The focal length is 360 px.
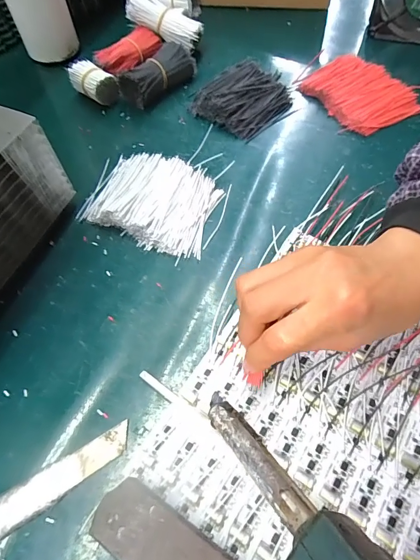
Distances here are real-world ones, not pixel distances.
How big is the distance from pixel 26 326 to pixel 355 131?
14.50 inches

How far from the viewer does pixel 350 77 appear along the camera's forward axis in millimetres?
406

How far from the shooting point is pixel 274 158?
36.8 cm

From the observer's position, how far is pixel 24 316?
293 mm

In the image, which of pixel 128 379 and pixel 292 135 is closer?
pixel 128 379

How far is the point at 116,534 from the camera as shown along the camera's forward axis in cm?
20.7

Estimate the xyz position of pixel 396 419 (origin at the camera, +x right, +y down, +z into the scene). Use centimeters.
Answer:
(12.8, 9.5, 24.2)

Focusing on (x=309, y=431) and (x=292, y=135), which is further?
(x=292, y=135)

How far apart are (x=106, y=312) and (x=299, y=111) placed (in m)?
0.307

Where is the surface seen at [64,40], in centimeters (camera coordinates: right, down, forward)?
(-18.3, -30.4, 45.8)

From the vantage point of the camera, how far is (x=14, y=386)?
0.266 metres

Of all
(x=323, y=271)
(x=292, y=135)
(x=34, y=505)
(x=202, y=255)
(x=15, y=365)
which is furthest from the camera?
(x=292, y=135)

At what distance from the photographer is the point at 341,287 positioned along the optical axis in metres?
0.187

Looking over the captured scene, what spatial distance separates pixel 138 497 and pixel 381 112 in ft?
1.381

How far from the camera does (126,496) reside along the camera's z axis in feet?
0.712

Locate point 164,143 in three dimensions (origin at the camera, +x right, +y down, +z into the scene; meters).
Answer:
(-0.048, -0.146, 0.384)

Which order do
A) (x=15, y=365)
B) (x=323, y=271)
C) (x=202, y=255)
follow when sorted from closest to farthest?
(x=323, y=271), (x=15, y=365), (x=202, y=255)

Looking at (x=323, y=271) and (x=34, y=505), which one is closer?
(x=323, y=271)

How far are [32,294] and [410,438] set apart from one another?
0.989 feet

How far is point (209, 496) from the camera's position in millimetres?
226

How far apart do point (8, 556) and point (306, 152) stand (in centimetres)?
39.8

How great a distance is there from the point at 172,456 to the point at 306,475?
86mm

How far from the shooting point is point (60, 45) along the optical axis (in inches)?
18.13
